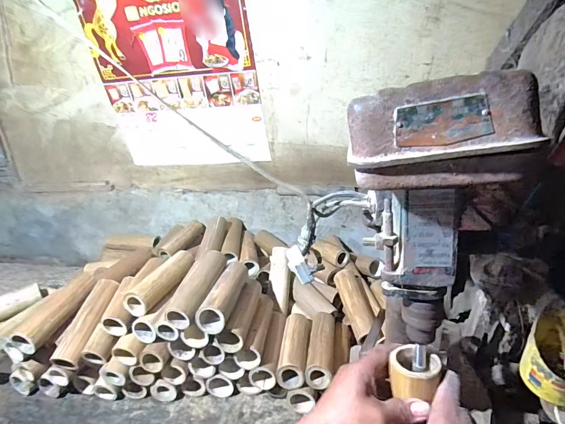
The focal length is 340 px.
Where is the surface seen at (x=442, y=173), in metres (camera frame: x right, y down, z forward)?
(0.130, -0.032, 0.276)

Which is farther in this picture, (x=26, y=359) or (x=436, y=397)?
(x=26, y=359)

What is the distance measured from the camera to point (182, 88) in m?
0.959

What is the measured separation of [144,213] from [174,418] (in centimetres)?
71.7

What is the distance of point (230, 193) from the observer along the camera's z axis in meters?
1.145

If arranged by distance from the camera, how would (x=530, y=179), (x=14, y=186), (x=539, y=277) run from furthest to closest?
(x=14, y=186) > (x=530, y=179) > (x=539, y=277)

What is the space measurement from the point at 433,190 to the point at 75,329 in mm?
756

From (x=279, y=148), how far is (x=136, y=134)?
479 millimetres

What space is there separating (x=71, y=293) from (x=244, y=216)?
51.1cm

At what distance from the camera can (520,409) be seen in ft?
2.476

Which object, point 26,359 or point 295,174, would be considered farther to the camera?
point 295,174

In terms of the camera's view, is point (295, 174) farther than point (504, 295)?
Yes

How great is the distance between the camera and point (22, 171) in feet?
4.234

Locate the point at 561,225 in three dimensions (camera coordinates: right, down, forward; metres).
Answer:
(0.579, 0.027, 0.710)

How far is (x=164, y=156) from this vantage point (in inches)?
44.88

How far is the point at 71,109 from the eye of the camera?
110.6 centimetres

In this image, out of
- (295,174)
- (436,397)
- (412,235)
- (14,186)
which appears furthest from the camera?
(14,186)

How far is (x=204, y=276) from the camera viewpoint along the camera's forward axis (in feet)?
2.269

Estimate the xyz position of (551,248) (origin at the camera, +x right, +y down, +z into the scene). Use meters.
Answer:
(0.567, 0.075, 0.724)

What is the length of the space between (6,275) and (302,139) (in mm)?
1169

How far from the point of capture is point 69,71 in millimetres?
1057

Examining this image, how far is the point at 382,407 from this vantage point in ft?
1.213

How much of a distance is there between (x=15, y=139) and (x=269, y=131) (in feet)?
3.075
